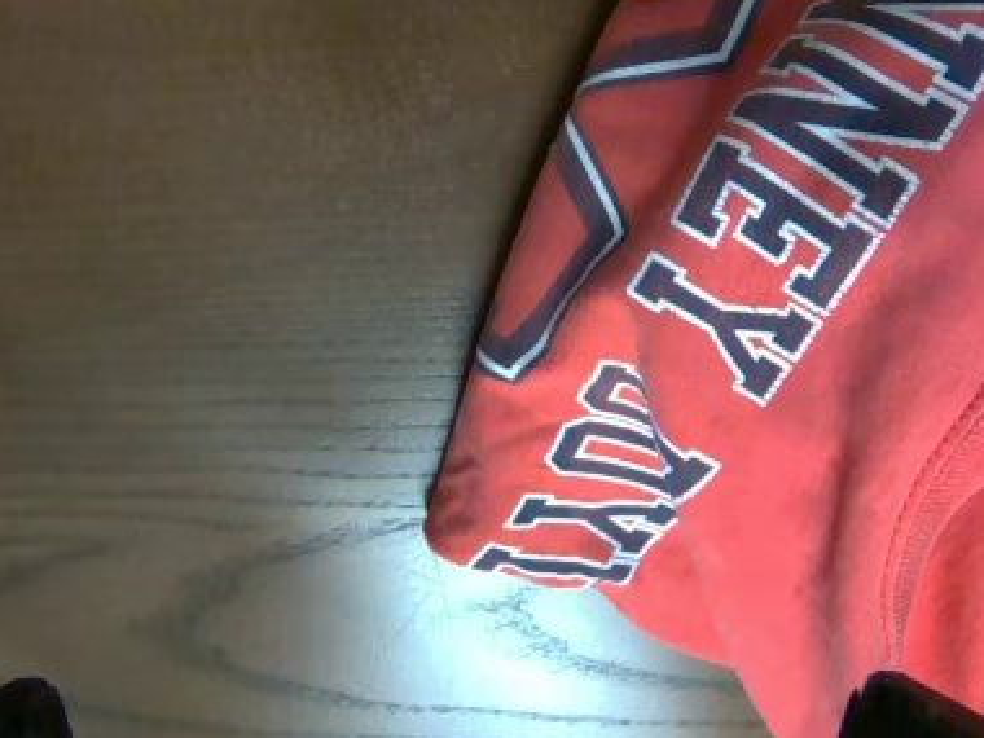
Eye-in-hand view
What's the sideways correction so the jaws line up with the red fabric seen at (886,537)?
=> About 10.3cm right, I think.
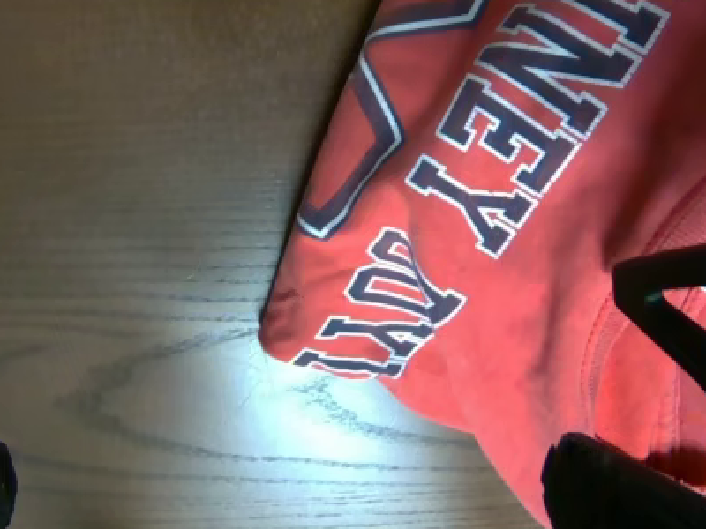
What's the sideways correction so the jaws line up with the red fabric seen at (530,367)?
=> About 9.7cm right, I think.
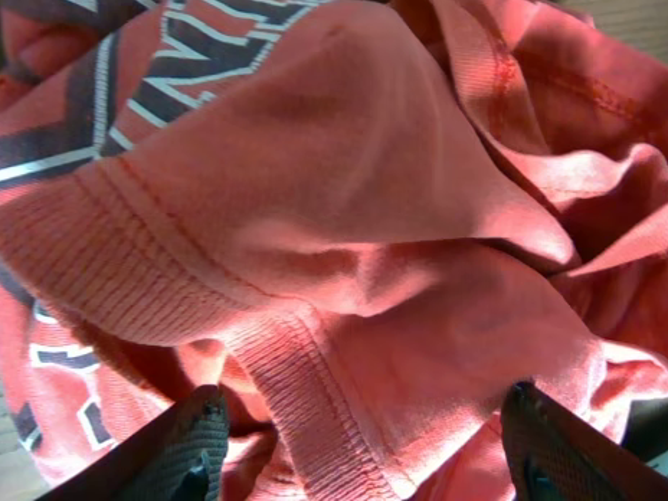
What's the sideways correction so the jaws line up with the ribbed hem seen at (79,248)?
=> About 3.9cm left, I think.
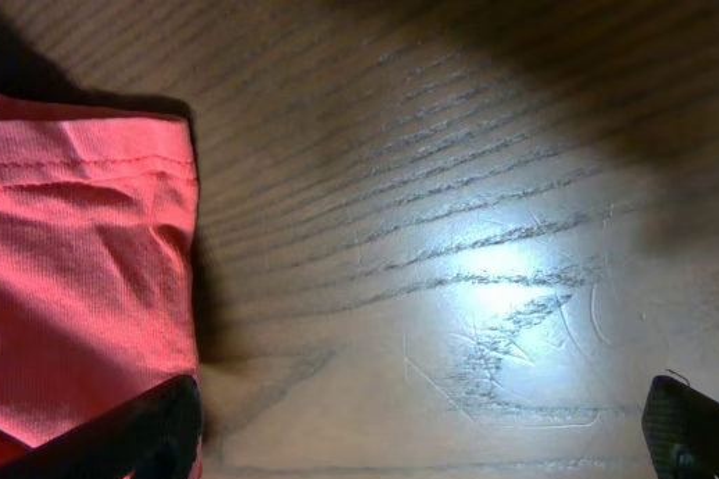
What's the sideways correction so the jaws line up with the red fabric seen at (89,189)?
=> About 10.0cm left, I think.
